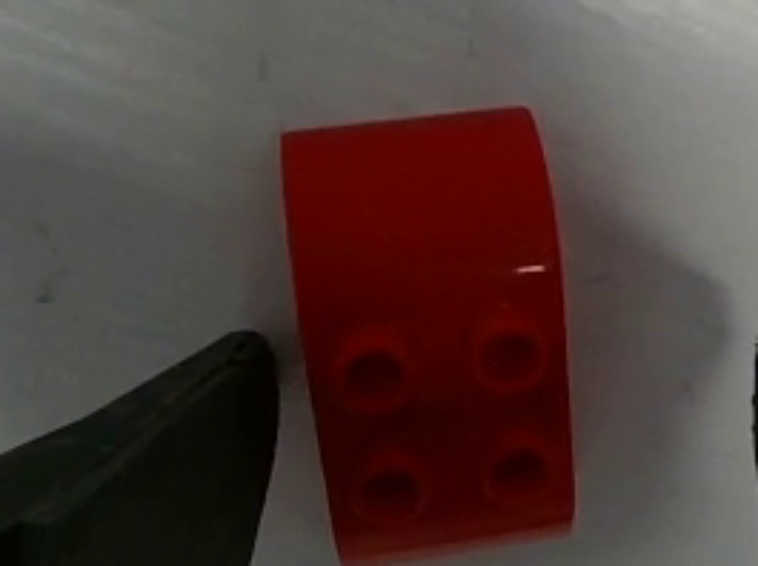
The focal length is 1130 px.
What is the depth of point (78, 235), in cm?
14.1
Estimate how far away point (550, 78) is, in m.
0.14
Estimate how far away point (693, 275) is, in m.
0.16
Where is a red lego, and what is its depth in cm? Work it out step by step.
Position in the image: (430, 338)
Endpoints: (408, 120), (463, 548)
Size in pixels = √((463 - 408)² + (548 - 120)²) = 432 px
Physical size ≈ 5.5 cm
Depth = focal length · physical size / size in pixels = 1130 · 5.5 / 432 = 14.4 cm
